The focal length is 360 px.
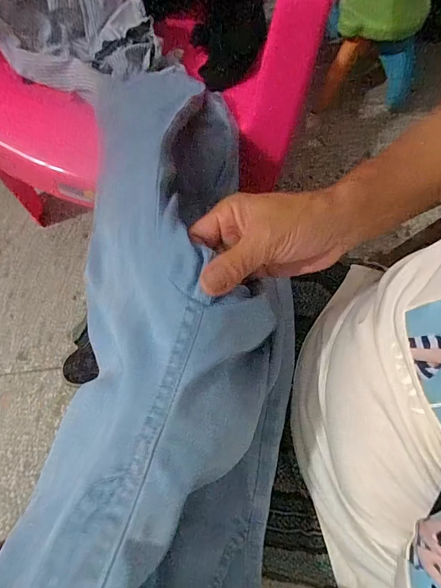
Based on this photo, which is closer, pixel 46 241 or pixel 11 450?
pixel 11 450

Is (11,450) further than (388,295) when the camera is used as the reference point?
Yes

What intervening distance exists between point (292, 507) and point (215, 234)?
0.260m

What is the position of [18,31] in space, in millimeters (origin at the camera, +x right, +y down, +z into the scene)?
(-349, -453, 612)

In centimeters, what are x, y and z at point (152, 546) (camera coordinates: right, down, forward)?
(-3.9, 14.3, 20.1)

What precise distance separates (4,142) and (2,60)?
0.142 meters

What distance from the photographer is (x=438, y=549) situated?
0.182 meters

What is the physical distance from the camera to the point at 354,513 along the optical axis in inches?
10.77

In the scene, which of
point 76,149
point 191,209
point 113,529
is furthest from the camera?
point 76,149

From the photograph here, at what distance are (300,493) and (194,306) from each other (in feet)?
0.735

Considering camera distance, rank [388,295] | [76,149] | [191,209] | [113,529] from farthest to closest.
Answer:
[76,149]
[191,209]
[388,295]
[113,529]

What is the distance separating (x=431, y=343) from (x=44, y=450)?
2.634 ft

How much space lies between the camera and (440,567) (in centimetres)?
18.1

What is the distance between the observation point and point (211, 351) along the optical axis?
0.237 m

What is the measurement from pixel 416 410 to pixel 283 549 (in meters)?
0.198

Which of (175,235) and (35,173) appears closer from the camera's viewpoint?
(175,235)

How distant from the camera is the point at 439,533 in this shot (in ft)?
0.602

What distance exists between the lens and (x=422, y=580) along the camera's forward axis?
7.49 inches

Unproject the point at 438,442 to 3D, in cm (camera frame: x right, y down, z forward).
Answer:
(13.1, 9.0, 22.0)

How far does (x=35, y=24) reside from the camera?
0.610 metres

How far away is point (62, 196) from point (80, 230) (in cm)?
30.6

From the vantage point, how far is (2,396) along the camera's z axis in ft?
2.572

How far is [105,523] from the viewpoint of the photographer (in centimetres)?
19.3
